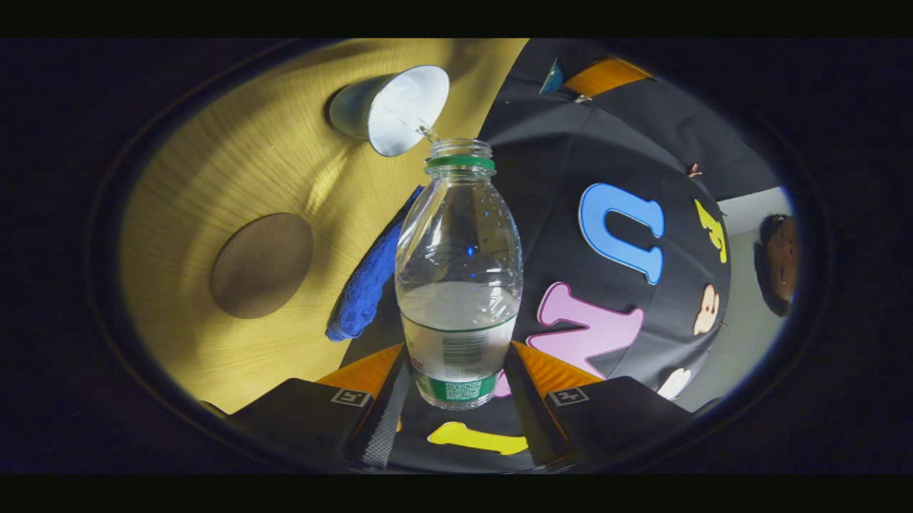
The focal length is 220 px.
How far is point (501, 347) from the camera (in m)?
0.11
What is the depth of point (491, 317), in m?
0.10
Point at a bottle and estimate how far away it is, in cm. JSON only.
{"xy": [458, 248], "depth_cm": 9.0}
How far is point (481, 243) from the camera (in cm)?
9.1
